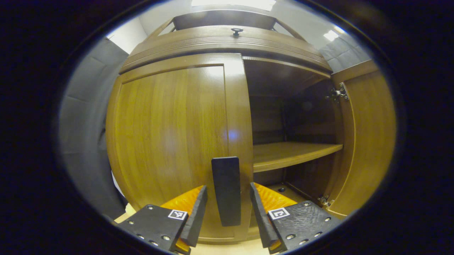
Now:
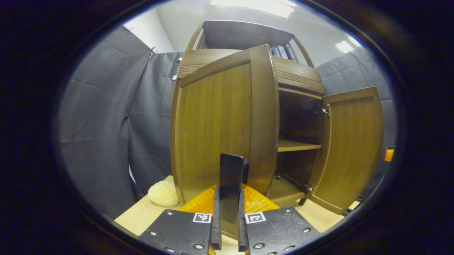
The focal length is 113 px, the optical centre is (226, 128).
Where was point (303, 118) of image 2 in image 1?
[308, 109]
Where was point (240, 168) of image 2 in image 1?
moved
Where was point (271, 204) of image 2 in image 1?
on the gripper
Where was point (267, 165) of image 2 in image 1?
moved
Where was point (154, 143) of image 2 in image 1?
hidden
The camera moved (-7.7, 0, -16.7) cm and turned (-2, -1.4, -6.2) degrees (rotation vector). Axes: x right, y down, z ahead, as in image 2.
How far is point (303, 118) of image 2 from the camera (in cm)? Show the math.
Match in image 1: (308, 109)
Lens distortion: too large to triangulate
Depth by eye ≈ 50.6 cm
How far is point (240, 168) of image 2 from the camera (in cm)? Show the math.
Match in image 1: it moved, so can't triangulate
Depth by eye ≈ 12.5 cm
